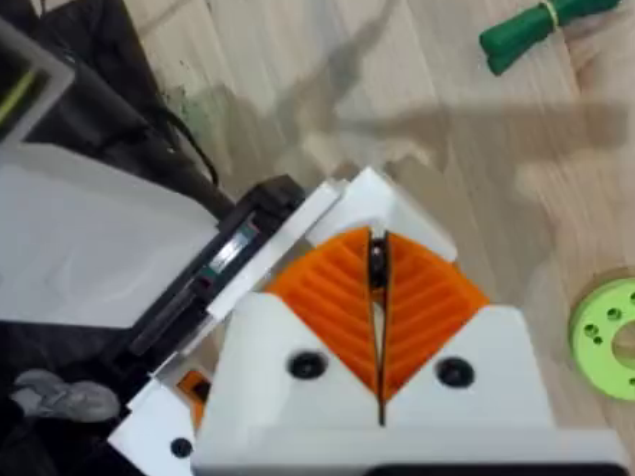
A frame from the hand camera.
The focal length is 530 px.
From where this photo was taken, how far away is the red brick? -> I can't tell, because I don't see any red brick.
Checking: how far is the surface at (555, 194) from the surface at (575, 101)? -> ~6.9 centimeters
Find the green vegetable. Give the pixel, then the depth in centimetres. -> (553, 16), 32.9 centimeters
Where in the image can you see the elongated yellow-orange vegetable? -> This photo doesn't show any elongated yellow-orange vegetable.
